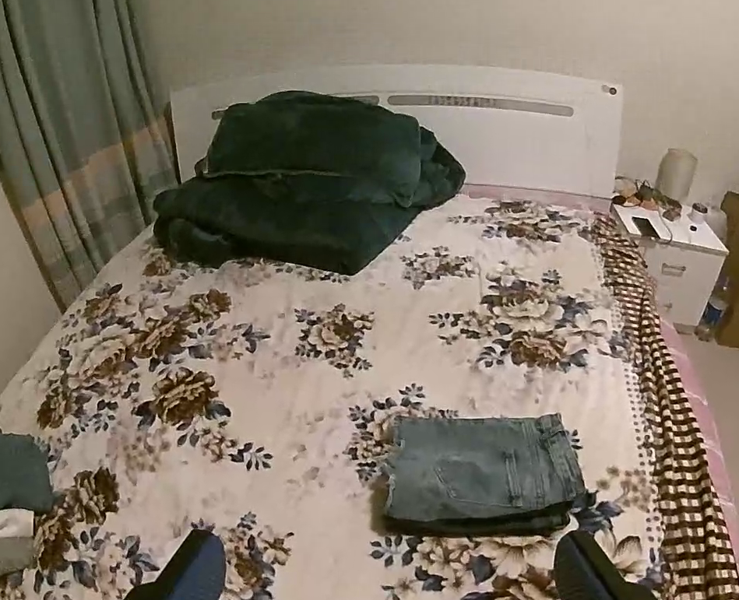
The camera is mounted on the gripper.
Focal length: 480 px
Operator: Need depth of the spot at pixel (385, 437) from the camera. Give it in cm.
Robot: 80.7 centimeters.
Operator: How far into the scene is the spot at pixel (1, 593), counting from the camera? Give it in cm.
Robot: 56.6 centimeters.
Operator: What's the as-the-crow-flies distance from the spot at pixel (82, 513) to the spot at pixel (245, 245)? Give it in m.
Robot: 0.823 meters.
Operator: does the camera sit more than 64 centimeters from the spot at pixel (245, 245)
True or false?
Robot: True.
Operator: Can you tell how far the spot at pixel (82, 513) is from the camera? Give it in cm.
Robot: 70.9 centimeters.
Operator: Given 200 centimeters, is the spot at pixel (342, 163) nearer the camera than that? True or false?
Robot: True.
